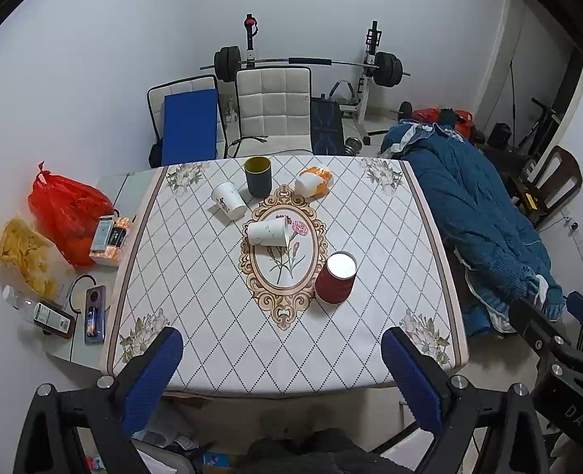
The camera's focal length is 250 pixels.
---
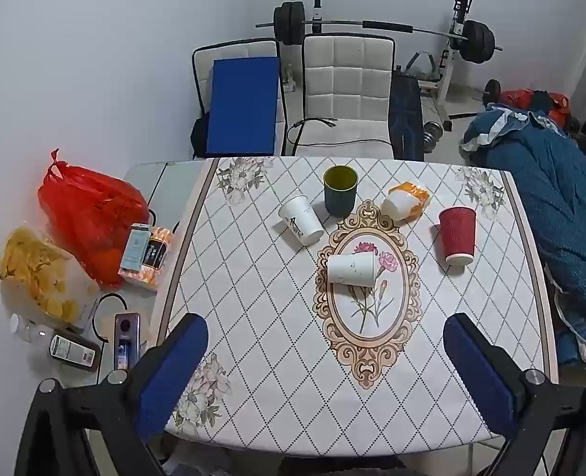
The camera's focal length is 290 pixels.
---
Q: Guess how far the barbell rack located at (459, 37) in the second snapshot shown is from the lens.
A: I'd say 136.9 centimetres.
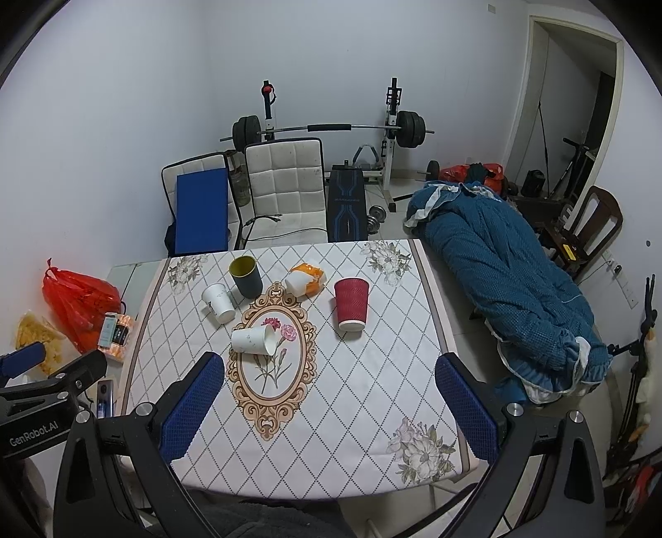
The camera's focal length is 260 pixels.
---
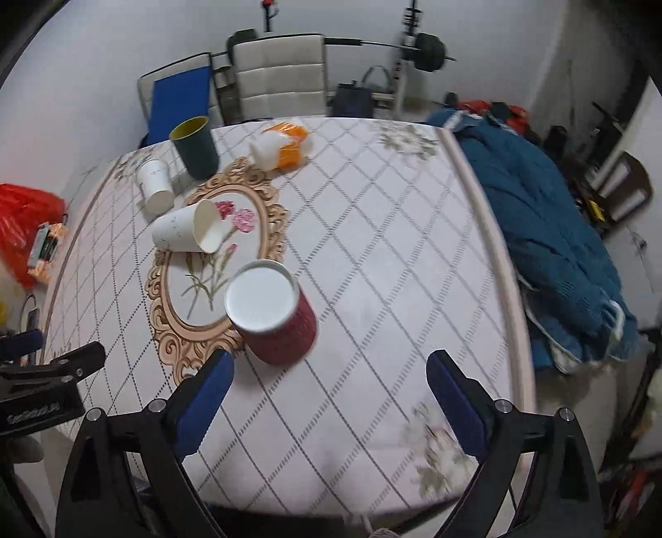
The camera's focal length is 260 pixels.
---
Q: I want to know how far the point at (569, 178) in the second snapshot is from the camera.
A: 99.3 centimetres.
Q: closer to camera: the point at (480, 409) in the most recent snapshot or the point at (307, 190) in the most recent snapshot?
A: The point at (480, 409) in the most recent snapshot is nearer the lens.
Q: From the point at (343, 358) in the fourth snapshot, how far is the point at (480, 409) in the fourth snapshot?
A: About 20.1 centimetres apart.
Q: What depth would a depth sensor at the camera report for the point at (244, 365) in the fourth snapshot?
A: Maybe 25.2 centimetres.
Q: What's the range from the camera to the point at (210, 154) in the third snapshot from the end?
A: The depth is 116.2 centimetres.
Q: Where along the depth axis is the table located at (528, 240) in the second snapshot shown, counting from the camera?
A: About 55.9 centimetres from the camera.
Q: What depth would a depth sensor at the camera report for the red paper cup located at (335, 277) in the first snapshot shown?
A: Close to 45.8 centimetres.
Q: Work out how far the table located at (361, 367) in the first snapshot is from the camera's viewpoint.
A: I'd say 45.4 centimetres.
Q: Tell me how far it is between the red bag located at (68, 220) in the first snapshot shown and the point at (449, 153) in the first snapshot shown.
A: Just about 202.5 centimetres.
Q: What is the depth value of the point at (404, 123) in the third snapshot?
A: About 164.5 centimetres.
